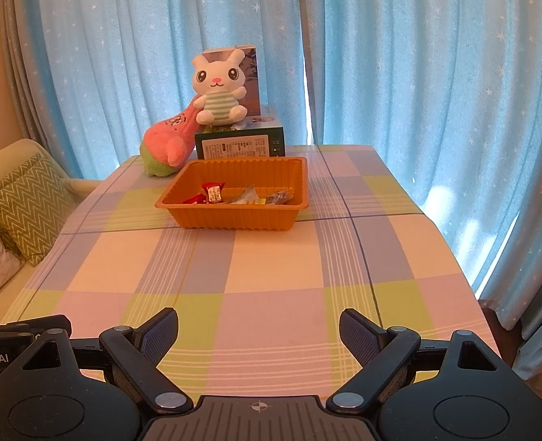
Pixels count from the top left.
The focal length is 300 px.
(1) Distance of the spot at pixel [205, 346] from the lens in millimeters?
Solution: The camera is 353 mm from the spot at pixel [205, 346].
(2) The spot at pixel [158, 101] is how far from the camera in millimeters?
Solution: Its depth is about 986 mm.
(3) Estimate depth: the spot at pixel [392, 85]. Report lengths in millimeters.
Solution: It's roughly 807 mm from the lens.
